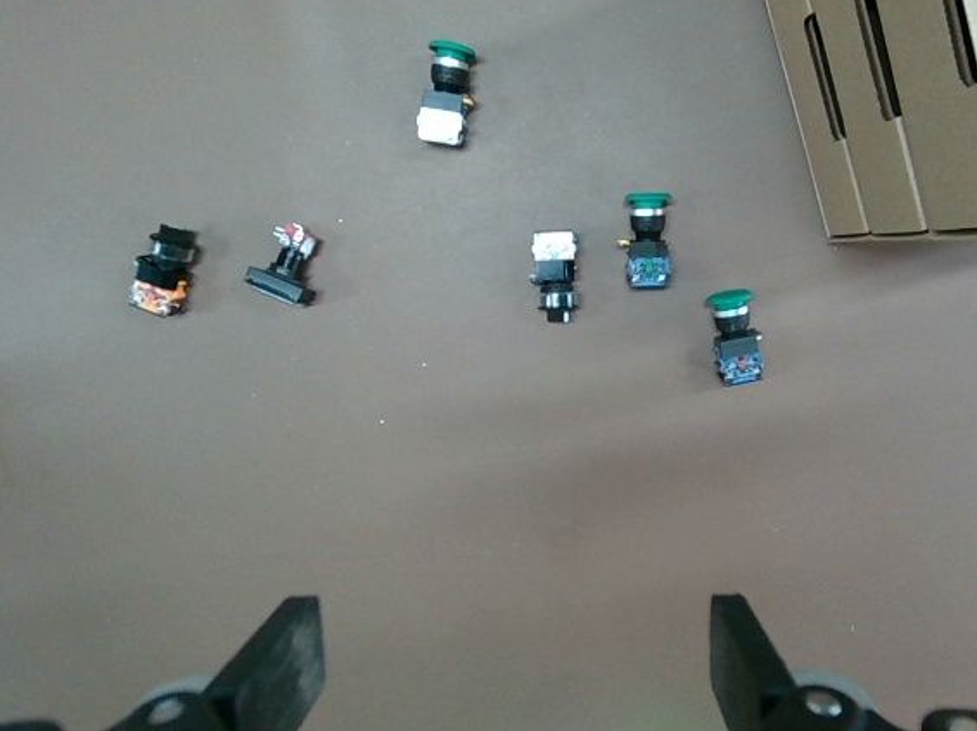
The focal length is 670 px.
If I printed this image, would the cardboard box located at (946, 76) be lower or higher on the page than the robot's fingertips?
The cardboard box located at (946, 76) is higher in the image.
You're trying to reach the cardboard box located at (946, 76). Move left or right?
That's right.
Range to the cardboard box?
34.1 cm from the camera.
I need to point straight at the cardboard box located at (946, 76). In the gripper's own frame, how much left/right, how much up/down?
Shift 21.3 cm to the right and 19.1 cm up.
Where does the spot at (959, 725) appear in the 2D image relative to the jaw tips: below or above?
The spot at (959, 725) appears below the jaw tips in the 2D image.
